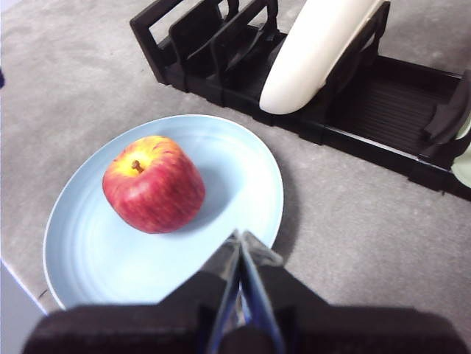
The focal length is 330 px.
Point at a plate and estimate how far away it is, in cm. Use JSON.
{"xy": [235, 184], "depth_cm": 29.5}
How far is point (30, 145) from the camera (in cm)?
38.5
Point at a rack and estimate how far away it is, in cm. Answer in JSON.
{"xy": [368, 110], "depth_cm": 31.3}
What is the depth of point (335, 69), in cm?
24.8
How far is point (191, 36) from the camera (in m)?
0.356
